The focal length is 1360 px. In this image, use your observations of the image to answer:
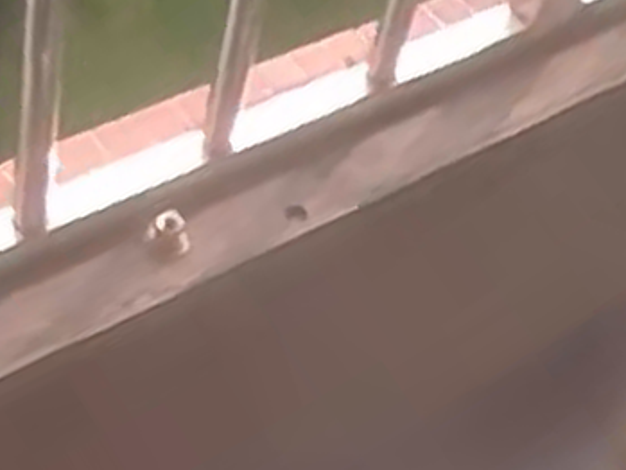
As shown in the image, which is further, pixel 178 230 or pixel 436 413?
pixel 436 413

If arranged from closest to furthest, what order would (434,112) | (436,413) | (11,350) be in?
(11,350) < (434,112) < (436,413)

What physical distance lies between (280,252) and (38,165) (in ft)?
0.472

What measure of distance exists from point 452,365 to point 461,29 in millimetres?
295

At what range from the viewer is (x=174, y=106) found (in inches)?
30.05

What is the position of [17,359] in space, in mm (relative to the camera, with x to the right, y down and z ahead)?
(-138, 58, 632)

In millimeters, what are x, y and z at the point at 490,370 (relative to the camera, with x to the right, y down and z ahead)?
(132, 101, 1017)

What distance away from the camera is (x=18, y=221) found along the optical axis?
0.656 metres

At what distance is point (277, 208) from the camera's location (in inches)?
28.46

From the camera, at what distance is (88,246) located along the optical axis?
682 mm

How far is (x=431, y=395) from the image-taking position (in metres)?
1.004

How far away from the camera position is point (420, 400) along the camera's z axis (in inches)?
39.38

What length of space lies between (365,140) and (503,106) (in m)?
0.092

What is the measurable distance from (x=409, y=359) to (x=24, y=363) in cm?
43.1

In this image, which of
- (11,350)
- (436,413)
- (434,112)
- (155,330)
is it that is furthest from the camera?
(436,413)

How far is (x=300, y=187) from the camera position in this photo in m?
0.733

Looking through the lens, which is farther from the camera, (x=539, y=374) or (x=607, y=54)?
(x=539, y=374)

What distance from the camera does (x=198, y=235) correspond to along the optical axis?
0.704 metres

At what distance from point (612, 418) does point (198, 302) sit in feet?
1.423

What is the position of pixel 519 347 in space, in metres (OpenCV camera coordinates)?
(0.154, 0.084, 1.026)

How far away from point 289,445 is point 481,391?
156 mm

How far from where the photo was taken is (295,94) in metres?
0.761
